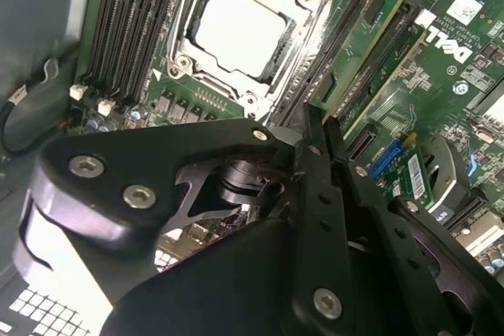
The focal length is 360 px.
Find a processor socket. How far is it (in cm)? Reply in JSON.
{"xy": [250, 21], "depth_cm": 19.5}
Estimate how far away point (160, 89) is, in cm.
23.6
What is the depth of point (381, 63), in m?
0.192
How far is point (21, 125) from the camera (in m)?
0.220
